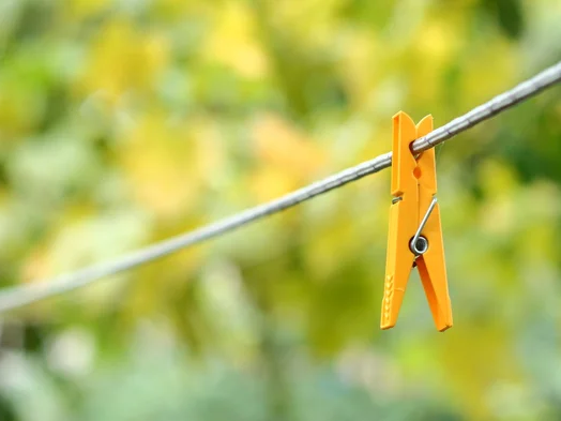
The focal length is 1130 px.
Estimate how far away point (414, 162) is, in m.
0.372
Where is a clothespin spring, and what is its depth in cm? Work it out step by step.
Location: (419, 239)
Edge pixels: (415, 255), (434, 196)
Span in the image = √((434 - 415)² + (255 - 196)²) = 62 px
Physical span ≈ 2.0 cm
Depth = focal length · physical span / span in the image = 1130 · 2.0 / 62 = 36.5 cm
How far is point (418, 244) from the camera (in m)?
0.371
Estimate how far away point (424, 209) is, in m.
0.374
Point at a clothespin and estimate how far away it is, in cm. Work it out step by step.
Location: (414, 227)
Edge pixels: (408, 116), (440, 330)
Span in the image = √((440 - 408)² + (330 - 116)²) = 216 px
Physical span ≈ 7.1 cm
Depth = focal length · physical span / span in the image = 1130 · 7.1 / 216 = 37.1 cm
